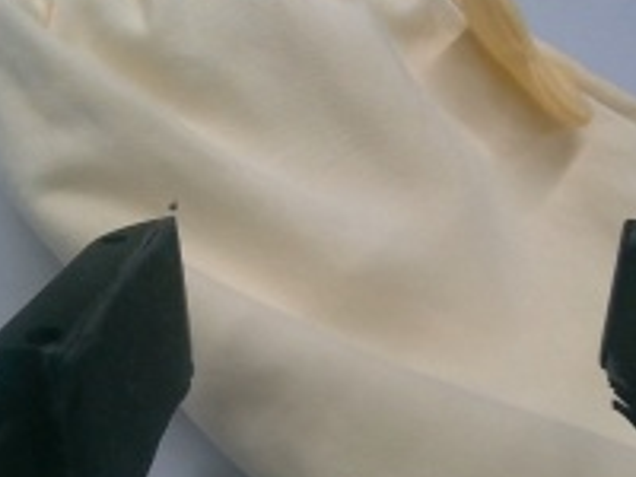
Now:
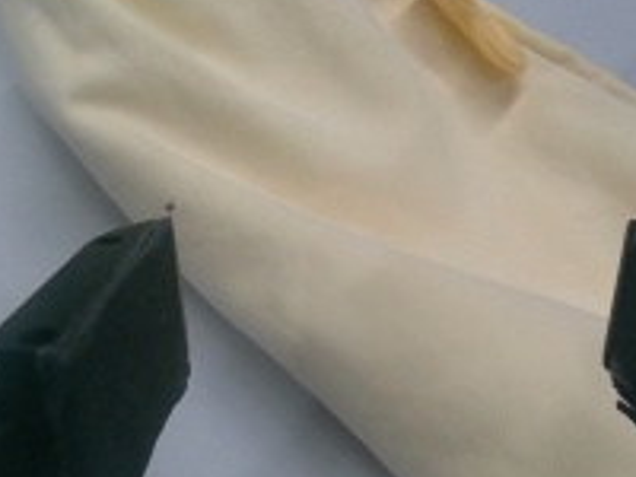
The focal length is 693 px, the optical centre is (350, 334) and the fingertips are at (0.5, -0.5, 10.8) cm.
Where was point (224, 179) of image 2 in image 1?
[223, 291]
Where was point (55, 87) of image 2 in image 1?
[23, 170]
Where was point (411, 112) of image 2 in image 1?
[445, 183]
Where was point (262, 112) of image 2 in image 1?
[271, 199]
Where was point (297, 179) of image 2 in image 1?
[313, 278]
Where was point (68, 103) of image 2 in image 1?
[38, 189]
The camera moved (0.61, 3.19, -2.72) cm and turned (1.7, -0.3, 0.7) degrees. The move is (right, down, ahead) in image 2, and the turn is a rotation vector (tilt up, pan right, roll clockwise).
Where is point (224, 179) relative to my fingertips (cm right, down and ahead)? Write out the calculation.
In image 1: (223, 291)
Lens distortion: small
Without the rotation = (223, 291) rotated by (-1.7, 0.3, -0.7) degrees = (227, 313)
Disparity in y = 313 − 179 = 134 px
Pixels from centre = 313 − 334 = -21 px
Depth = (focal length × move down − pixels from centre × move ahead) / disparity = (693 × 3.19 − (-21) × (-2.72)) / 134 = (2210.67 − 57.12) / 134 = 2153.55 / 134 = 16.1 cm
Right of the camera = (x − centre x) × depth / focal length = (224 − 350) × 16.1 / 693 = -2.9 cm
Down from the camera = (y − centre y) × depth / focal length = (179 − 334) × 16.1 / 693 = -3.6 cm
Offset = (right, down, depth) − fingertips = (-2.9, -3.6, 16.1) − (0.5, -0.5, 10.8) = (-3.4, -3.1, 5.3) cm
Between the fingers? no
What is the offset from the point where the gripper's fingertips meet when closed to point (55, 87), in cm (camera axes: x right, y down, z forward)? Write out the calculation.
In image 1: (23, 170)
Lens distortion: small
Without the rotation = (23, 170) rotated by (-1.7, 0.3, -0.7) degrees = (28, 196)
Disparity in y = 196 − 87 = 109 px
Pixels from centre = 196 − 334 = -138 px
Depth = (focal length × move down − pixels from centre × move ahead) / disparity = (693 × 3.19 − (-138) × (-2.72)) / 109 = (2210.67 − 375.36) / 109 = 1835.31 / 109 = 16.8 cm
Right of the camera = (x − centre x) × depth / focal length = (55 − 350) × 16.8 / 693 = -7.2 cm
Down from the camera = (y − centre y) × depth / focal length = (87 − 334) × 16.8 / 693 = -6.0 cm
Offset = (right, down, depth) − fingertips = (-7.2, -6.0, 16.8) − (0.5, -0.5, 10.8) = (-7.7, -5.5, 6.0) cm
Between the fingers? no
